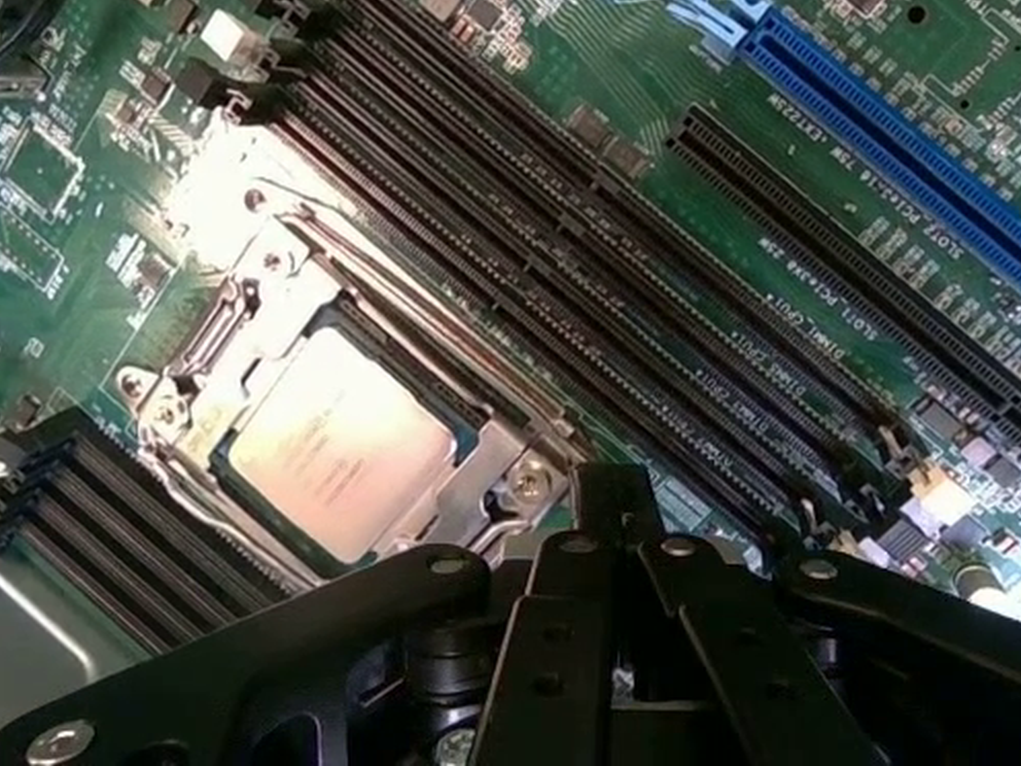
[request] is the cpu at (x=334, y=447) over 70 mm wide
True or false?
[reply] False
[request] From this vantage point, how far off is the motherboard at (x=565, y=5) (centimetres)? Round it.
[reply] 15
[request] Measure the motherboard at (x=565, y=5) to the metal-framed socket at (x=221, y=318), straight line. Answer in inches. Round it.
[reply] 4
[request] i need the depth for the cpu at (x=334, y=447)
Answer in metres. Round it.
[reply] 0.17
